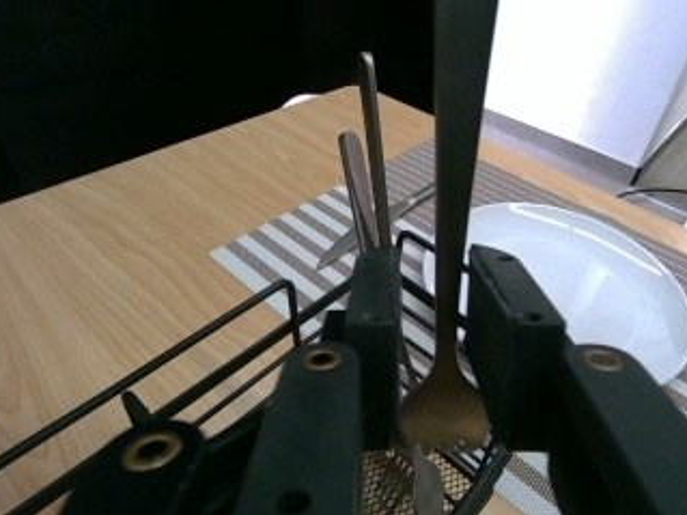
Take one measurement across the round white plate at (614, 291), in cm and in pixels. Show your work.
Real span: about 19.0 cm
Edge pixels: (507, 203), (685, 363)
Span in pixels = sqrt((685 - 507)^2 + (363 - 203)^2) = 239 px
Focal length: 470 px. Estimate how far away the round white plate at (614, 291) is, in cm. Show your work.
Distance from the camera = focal length * real span / span in pixels = 470 * 19.0 / 239 = 37.4 cm
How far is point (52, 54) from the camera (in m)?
0.960
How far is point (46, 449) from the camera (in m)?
0.252
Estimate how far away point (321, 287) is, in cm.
35.6
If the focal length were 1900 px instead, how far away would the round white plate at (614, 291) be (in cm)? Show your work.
Distance from the camera = focal length * real span / span in pixels = 1900 * 19.0 / 239 = 151.0 cm
